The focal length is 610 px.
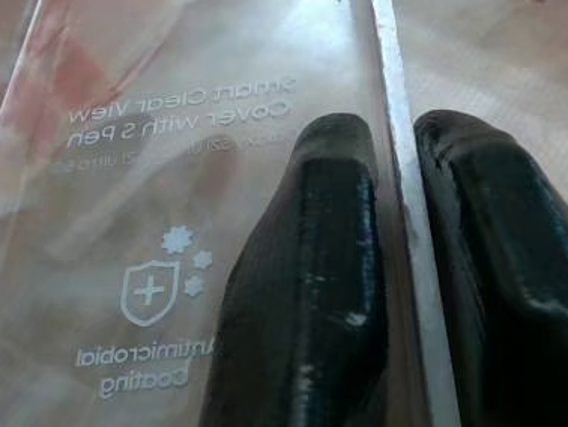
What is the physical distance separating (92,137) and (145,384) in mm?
60

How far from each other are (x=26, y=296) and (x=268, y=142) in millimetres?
54

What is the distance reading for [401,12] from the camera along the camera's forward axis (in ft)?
0.421

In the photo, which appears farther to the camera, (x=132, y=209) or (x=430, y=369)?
(x=132, y=209)

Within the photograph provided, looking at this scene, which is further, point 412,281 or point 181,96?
point 181,96

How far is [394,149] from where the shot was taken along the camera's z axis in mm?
114

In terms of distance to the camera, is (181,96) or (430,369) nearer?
(430,369)

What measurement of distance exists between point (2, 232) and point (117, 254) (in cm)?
2.9

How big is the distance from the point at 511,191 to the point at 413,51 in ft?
0.169

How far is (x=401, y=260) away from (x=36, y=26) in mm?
125

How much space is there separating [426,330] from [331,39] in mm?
79

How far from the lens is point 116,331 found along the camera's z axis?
0.109 meters

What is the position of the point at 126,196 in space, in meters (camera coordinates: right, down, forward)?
(-0.032, -0.004, 0.126)

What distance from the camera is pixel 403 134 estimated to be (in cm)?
11.6

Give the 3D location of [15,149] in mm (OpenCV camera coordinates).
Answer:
(-60, -15, 143)

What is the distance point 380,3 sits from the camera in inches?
4.90

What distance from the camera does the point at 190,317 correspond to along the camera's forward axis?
0.107m

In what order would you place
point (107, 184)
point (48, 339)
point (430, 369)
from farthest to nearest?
point (107, 184), point (48, 339), point (430, 369)

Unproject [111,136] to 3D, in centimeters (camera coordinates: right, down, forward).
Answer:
(-3.8, -1.7, 13.7)

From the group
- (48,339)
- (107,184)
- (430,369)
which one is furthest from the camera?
(107,184)

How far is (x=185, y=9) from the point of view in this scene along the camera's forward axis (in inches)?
6.10

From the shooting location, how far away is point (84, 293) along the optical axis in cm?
11.3

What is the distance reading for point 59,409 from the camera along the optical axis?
0.347ft
